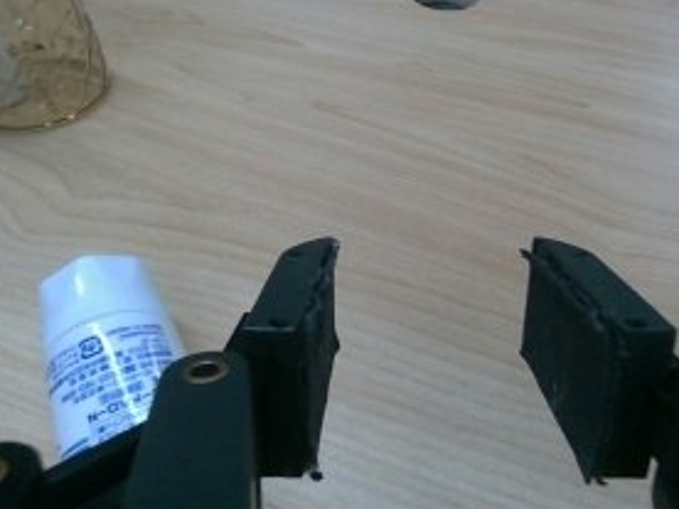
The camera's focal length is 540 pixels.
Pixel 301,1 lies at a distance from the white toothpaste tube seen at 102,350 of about twenty-nine centimetres.
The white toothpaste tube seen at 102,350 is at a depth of sixteen centimetres.
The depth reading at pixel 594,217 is twenty-three centimetres.
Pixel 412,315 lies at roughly twenty-one centimetres from the camera.
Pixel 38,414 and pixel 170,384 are fifteen centimetres apart.
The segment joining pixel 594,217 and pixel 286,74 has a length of nineteen centimetres.
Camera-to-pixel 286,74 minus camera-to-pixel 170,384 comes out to twenty-four centimetres.
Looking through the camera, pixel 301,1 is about thirty-seven centimetres away.
